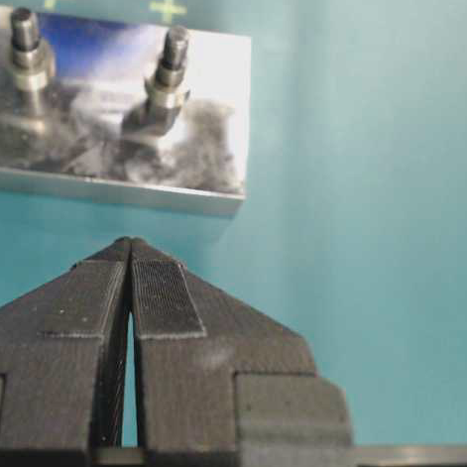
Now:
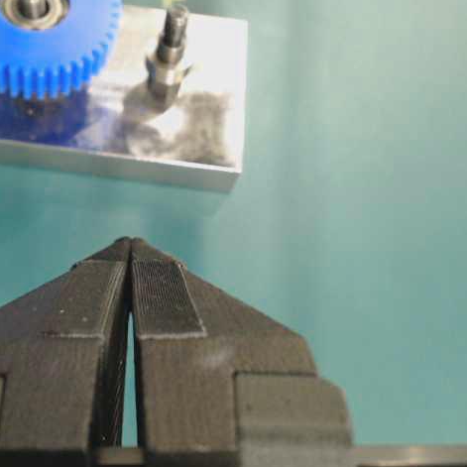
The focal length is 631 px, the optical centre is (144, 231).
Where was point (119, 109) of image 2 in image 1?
[117, 134]
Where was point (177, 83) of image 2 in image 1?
[178, 107]
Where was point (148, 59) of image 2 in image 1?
[147, 83]
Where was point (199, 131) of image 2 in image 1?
[201, 155]
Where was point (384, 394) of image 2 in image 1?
[395, 431]
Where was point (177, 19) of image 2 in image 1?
[178, 42]
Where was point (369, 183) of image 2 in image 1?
[378, 207]
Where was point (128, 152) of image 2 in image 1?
[127, 178]
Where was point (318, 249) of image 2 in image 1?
[326, 277]
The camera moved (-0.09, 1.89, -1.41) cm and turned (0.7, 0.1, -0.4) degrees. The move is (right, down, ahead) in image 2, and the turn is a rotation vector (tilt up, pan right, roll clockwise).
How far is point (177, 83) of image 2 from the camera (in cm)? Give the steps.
Match in image 1: (178, 107)
Lens distortion: small
Without the rotation = (178, 107) rotated by (-0.7, -0.1, 0.4) degrees = (178, 115)
Shift in y = 115 - 83 = 32 px
Pixels from centre = 115 - 231 = -116 px
Depth = (focal length * move down - pixels from centre * move ahead) / shift = (631 * 1.89 - (-116) * (-1.41)) / 32 = (1192.59 - 163.56) / 32 = 1029.03 / 32 = 32.2 cm
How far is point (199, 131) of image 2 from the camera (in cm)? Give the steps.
Match in image 1: (201, 155)
Lens distortion: small
Without the rotation = (201, 155) rotated by (-0.7, -0.1, 0.4) degrees = (200, 163)
Shift in y = 163 - 131 = 32 px
Pixels from centre = 163 - 231 = -68 px
Depth = (focal length * move down - pixels from centre * move ahead) / shift = (631 * 1.89 - (-68) * (-1.41)) / 32 = (1192.59 - 95.88) / 32 = 1096.71 / 32 = 34.3 cm
